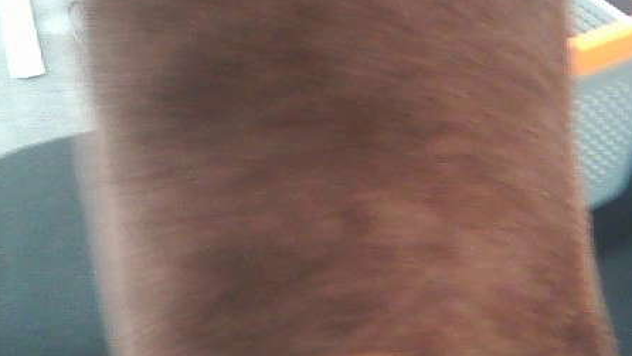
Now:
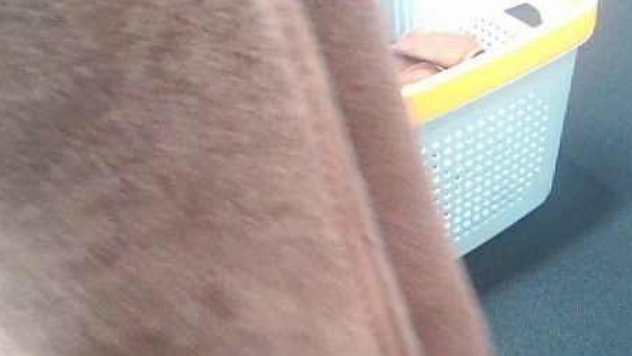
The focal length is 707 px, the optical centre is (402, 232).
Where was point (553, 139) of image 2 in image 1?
out of view
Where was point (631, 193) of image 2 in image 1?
out of view
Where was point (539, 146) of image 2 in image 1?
[621, 138]
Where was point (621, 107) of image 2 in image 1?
out of view
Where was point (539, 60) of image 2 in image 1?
out of view
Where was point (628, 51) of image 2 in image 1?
out of view
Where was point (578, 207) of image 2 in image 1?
out of view
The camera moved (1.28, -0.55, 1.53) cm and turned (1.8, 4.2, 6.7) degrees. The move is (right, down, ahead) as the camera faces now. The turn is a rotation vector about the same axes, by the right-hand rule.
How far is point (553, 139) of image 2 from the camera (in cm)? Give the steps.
Same point in image 1: out of view, so can't triangulate
Estimated depth ≈ 47.6 cm
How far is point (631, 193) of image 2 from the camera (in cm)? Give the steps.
Same point in image 1: out of view, so can't triangulate
Estimated depth ≈ 54.8 cm
